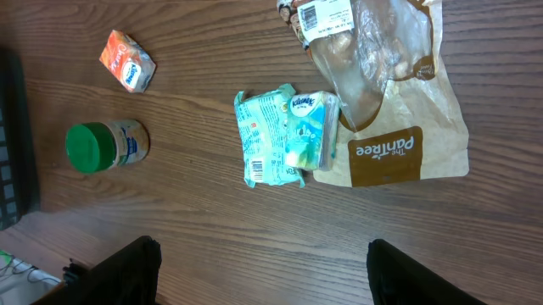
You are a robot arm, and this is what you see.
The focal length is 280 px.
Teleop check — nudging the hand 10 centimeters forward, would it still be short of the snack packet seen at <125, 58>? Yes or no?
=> yes
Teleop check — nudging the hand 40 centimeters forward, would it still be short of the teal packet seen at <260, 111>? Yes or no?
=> no
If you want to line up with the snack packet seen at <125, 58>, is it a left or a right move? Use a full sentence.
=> Measured against the claw, the snack packet seen at <125, 58> lies left.
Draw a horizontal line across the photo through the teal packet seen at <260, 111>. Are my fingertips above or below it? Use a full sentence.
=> In the photo, the fingertips are below the teal packet seen at <260, 111>.
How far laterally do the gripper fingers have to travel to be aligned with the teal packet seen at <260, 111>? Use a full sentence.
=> The left/right displacement of the teal packet seen at <260, 111> relative to the tool tip is 10 millimeters left.
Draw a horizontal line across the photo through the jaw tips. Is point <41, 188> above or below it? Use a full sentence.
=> In the photo, point <41, 188> is above the jaw tips.
